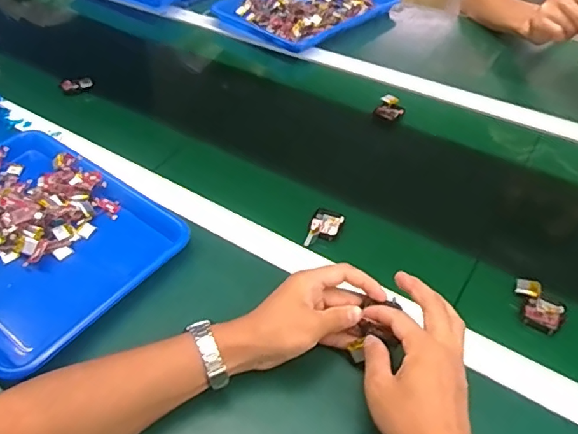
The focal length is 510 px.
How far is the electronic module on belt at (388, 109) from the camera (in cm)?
78.1
